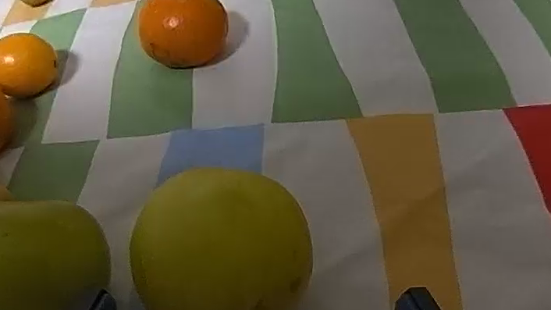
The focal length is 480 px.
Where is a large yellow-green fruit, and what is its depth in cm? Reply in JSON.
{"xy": [219, 240], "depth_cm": 10.6}
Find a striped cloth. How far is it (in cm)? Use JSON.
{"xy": [480, 123], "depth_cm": 18.2}
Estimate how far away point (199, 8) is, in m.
0.205
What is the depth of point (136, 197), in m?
0.176
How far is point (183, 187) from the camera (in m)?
0.117
